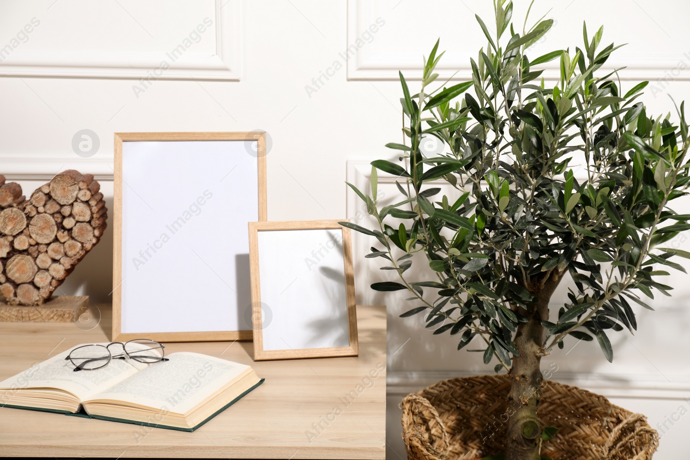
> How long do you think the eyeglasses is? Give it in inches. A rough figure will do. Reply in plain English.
5 inches end to end.
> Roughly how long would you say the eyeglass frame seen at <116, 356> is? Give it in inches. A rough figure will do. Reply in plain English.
Around 5 inches, longest side.
